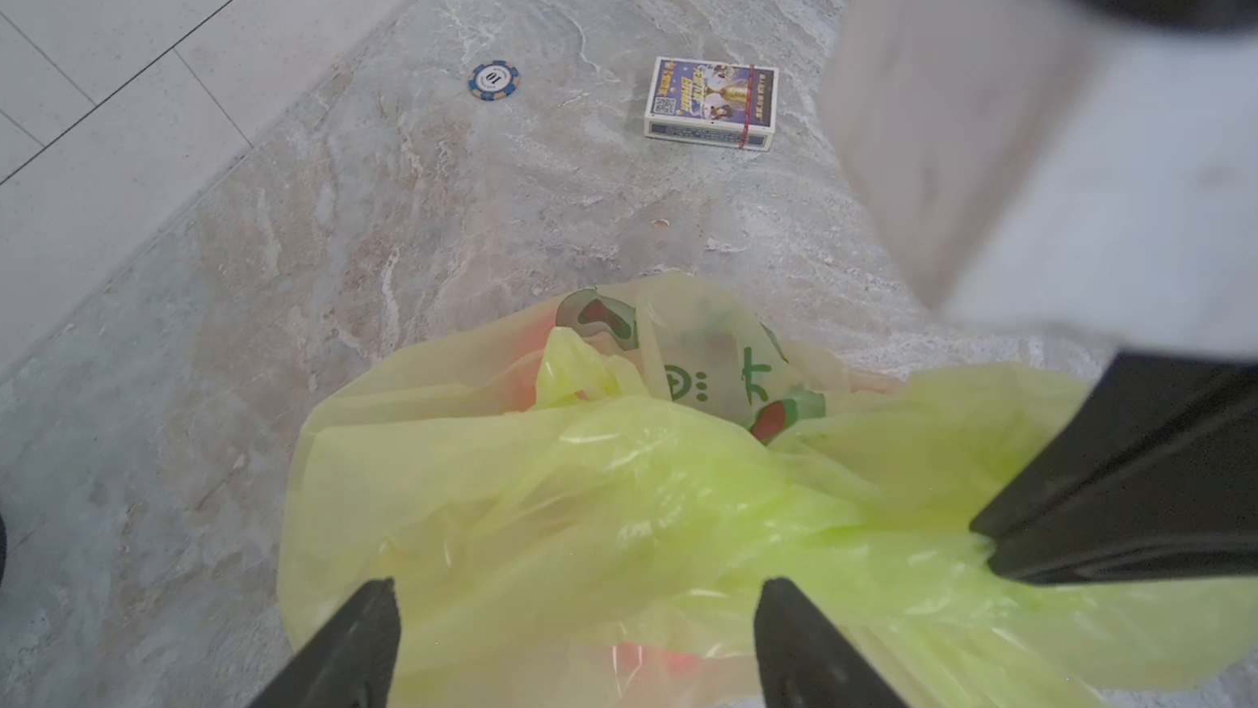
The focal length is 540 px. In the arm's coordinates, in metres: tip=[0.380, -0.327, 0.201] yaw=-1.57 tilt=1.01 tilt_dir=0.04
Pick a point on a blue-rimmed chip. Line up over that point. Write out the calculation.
Blue-rimmed chip: pixel (497, 77)
Going straight down, the gripper lands at: (612, 617)
Error right in the image ≈ -0.077 m
Error up in the image ≈ 0.339 m
Image right, in the arm's axes = (cos(yaw), sin(yaw)) = (cos(-1.57), sin(-1.57)) = (0.001, -1.000)
Image up, in the arm's axes = (-sin(yaw), cos(yaw)) = (1.000, 0.001)
Move = error right × image right + error up × image up = -0.077 × (0.001, -1.000) + 0.339 × (1.000, 0.001) = (0.339, 0.077) m
Goal = tip + move = (0.380, -0.327) + (0.339, 0.077) = (0.719, -0.250) m
Distance to move = √(0.339² + 0.077²) = 0.348 m
Lined up to begin with (within 0.02 m)? 0.348 ≥ 0.02, so no
